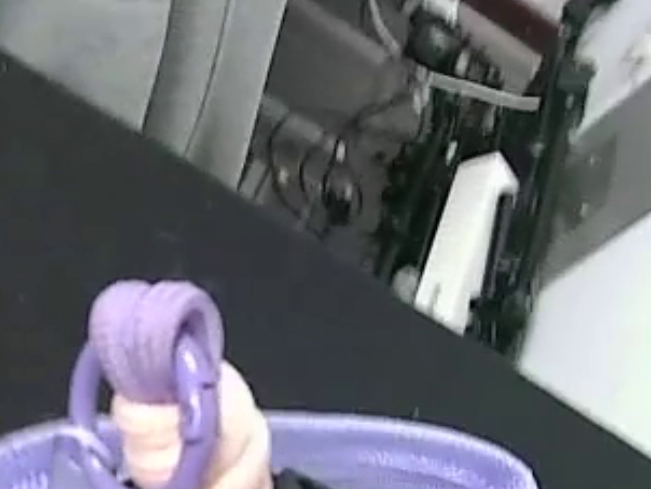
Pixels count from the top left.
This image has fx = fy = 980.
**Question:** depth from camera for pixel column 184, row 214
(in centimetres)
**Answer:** about 44.3 cm

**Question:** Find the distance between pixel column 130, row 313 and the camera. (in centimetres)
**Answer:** about 11.7 cm

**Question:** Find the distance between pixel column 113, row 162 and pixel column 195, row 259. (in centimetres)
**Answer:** about 5.8 cm

